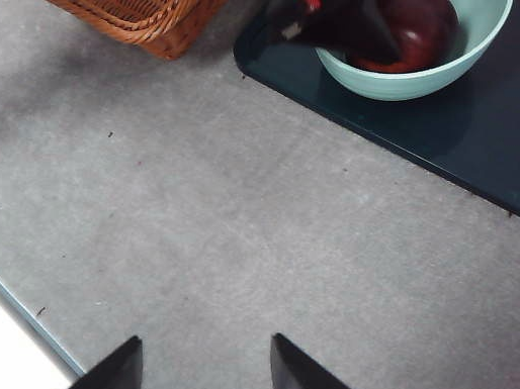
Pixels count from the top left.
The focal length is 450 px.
How much should the hand move in the plane normal to the approach direction to point right at the teal bowl seen at (483,17) (cm)?
Answer: 17 cm right; 10 cm up
Is the wicker basket seen at (161,25) left or right of the gripper, and by how much (cm)?
Answer: 3 cm left
how far in front of the tool tip is the teal bowl seen at (483,17), along the approach
Use cm.
Answer: 21 cm
How much does the wrist need to advance for the fingertips to be even with the wicker basket seen at (161,25) (cm)?
Answer: 26 cm
